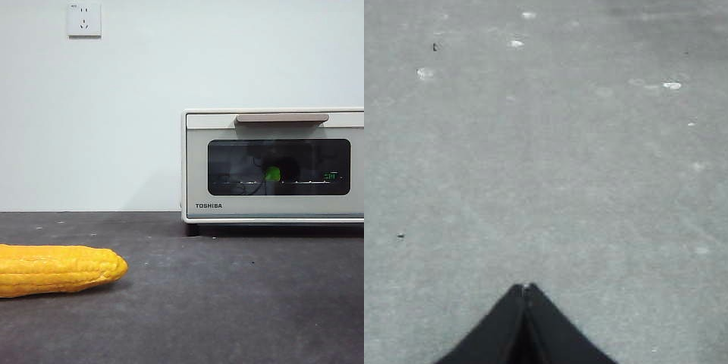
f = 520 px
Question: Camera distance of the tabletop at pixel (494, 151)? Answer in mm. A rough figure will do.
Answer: 351 mm

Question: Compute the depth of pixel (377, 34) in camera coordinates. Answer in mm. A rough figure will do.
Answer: 483 mm

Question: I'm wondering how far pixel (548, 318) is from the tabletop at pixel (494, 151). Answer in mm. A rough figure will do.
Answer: 251 mm

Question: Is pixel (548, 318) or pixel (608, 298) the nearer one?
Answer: pixel (548, 318)

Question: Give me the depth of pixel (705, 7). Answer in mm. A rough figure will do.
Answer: 589 mm

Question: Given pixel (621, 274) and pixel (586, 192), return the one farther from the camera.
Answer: pixel (586, 192)

